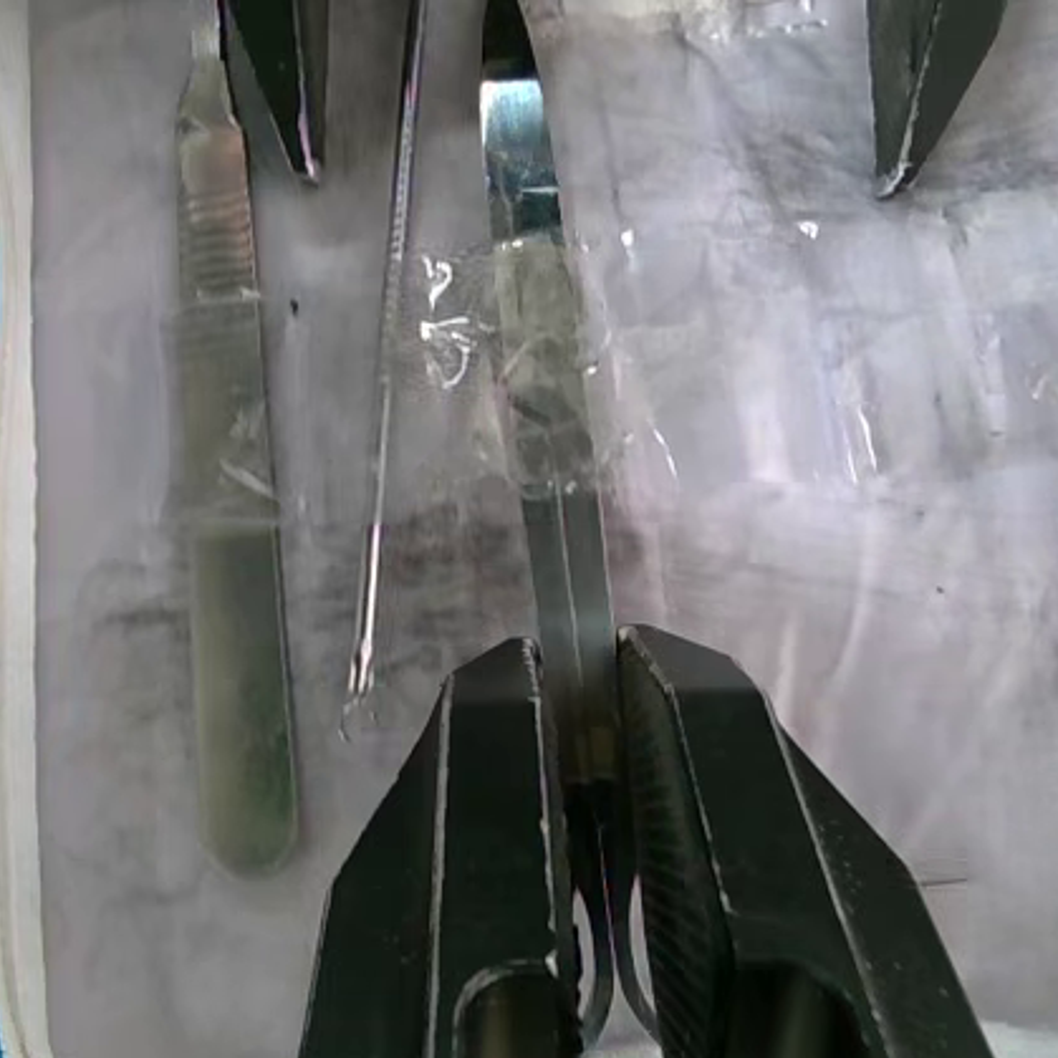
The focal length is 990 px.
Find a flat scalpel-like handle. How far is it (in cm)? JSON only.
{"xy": [236, 506], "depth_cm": 11.6}
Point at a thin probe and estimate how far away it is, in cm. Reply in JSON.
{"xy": [390, 329], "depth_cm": 11.9}
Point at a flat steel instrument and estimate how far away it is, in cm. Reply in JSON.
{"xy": [536, 377], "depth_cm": 11.7}
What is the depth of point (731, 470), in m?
0.115
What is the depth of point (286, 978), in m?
0.107
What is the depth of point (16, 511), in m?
0.115
